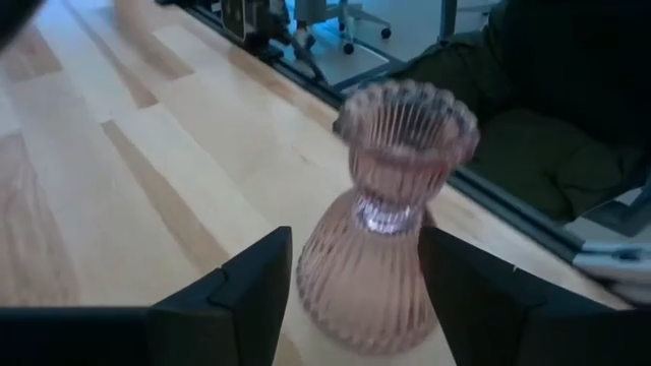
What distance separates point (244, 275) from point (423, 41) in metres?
2.67

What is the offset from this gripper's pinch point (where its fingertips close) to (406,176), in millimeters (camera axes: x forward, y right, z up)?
(-11, 13, 22)

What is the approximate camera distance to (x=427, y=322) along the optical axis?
0.14 metres

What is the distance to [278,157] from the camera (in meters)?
0.21

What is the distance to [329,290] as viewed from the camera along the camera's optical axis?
138mm

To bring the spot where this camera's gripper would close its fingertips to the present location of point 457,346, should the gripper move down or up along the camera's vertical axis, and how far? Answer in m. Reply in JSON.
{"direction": "down", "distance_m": 0.021}

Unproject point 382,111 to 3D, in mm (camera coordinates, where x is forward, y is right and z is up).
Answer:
(106, 18, 24)

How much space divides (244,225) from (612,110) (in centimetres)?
67.1

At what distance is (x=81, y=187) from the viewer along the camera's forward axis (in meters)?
0.19

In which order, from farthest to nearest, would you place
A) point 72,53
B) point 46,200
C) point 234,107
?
point 72,53, point 234,107, point 46,200

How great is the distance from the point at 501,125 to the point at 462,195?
519mm

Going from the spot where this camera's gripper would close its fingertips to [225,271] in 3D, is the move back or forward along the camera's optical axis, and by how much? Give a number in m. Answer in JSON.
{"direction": "back", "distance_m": 0.037}

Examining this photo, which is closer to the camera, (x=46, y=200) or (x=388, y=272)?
(x=388, y=272)

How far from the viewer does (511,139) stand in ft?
1.96

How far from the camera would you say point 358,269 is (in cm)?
13.1

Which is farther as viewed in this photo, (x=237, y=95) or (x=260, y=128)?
(x=237, y=95)

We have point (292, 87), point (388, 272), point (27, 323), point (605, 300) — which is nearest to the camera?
point (27, 323)

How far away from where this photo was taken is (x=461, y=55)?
2.252 feet

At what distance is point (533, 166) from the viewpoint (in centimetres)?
55.5

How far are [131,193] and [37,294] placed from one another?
0.211 feet

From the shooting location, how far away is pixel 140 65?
296 millimetres

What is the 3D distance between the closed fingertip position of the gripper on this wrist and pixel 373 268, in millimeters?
25

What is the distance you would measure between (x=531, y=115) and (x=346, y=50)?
180.5cm

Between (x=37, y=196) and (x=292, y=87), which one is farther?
(x=292, y=87)

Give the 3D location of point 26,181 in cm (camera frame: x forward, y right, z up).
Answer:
(19.6, -18.1, 0.3)

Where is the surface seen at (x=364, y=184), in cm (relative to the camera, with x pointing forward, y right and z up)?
(10.9, 1.2, 0.1)

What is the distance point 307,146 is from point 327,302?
0.371 ft
